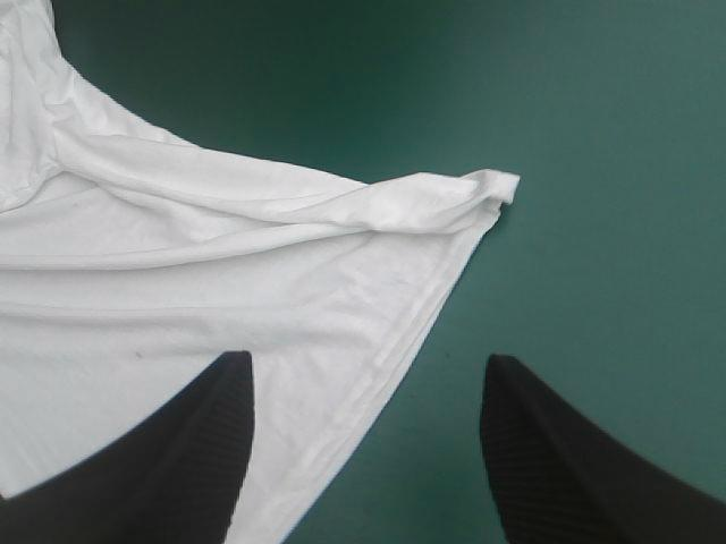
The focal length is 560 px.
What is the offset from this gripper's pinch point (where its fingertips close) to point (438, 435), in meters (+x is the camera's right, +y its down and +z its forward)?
(0.050, 0.095, 0.254)

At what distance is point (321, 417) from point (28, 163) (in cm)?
34.0

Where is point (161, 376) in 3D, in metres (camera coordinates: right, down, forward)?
(-0.146, 0.096, 0.412)

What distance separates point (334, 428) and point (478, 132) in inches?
10.04

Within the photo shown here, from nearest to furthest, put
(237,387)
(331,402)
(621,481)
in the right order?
(621,481)
(237,387)
(331,402)

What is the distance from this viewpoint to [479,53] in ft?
1.575

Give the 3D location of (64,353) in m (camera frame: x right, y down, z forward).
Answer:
(-0.225, 0.081, 0.427)

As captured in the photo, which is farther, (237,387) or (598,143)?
(598,143)

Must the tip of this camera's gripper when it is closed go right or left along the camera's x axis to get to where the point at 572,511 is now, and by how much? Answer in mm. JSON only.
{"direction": "right", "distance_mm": 27}

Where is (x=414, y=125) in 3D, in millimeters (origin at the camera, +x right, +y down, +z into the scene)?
(44, -100, 464)

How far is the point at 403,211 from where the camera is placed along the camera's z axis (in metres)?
0.437

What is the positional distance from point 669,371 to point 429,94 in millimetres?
275

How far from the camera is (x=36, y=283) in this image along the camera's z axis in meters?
0.451

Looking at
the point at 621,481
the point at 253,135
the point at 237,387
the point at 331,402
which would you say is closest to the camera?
the point at 621,481

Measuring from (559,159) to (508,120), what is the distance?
0.170 feet

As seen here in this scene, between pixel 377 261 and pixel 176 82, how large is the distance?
0.254 meters

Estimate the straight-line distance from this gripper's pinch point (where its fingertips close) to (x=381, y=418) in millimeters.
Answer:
277

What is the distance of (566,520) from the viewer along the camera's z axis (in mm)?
77

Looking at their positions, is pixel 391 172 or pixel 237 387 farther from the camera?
pixel 391 172

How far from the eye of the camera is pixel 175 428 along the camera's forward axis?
8.6cm

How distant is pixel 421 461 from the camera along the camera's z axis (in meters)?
0.372

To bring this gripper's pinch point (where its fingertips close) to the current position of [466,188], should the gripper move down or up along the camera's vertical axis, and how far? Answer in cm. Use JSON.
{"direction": "up", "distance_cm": 7.7}

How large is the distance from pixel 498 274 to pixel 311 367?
15.2 centimetres

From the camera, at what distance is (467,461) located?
14.49 inches

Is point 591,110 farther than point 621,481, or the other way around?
point 591,110

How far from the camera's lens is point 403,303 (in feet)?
1.352

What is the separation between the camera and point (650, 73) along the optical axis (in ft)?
1.485
